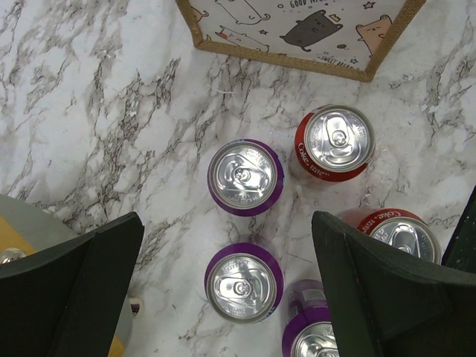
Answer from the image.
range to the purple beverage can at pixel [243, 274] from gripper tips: 4 inches
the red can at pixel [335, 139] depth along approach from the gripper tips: 3 inches
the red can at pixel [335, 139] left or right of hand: right
